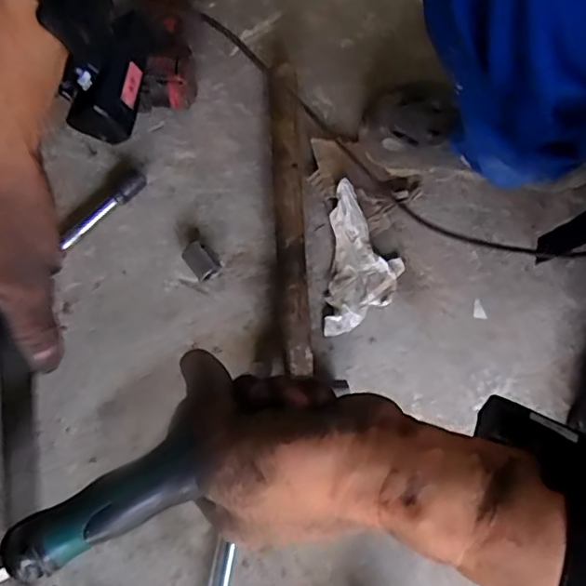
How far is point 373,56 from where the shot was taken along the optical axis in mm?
699

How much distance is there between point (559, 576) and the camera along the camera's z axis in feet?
0.656

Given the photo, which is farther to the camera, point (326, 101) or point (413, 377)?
point (326, 101)

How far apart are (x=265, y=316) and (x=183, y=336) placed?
9.5 centimetres

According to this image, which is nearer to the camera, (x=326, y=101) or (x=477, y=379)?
(x=477, y=379)

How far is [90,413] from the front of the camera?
60.3cm

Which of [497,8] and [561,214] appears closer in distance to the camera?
[497,8]

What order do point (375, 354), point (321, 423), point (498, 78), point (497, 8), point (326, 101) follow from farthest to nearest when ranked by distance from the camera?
point (326, 101) > point (375, 354) > point (498, 78) > point (497, 8) > point (321, 423)

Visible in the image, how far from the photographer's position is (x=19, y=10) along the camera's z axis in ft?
0.799

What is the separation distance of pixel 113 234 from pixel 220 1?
330 millimetres

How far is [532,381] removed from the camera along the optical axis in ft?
2.038

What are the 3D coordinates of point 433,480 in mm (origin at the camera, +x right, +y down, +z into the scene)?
(53, 71, 214)

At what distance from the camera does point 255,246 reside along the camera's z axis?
646mm

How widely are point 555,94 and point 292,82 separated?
0.422 metres

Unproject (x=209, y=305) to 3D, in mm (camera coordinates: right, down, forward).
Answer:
(-94, 14, 637)

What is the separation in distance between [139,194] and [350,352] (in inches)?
11.79

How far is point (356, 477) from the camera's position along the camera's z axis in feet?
0.706

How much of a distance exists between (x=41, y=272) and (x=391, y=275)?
17.09 inches

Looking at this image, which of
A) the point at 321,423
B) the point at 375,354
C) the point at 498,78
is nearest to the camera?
the point at 321,423

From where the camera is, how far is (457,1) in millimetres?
303

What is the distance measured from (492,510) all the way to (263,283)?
44.9 centimetres

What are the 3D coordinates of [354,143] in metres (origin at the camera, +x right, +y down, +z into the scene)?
(0.073, -0.176, 0.664)

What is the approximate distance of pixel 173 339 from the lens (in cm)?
62.9
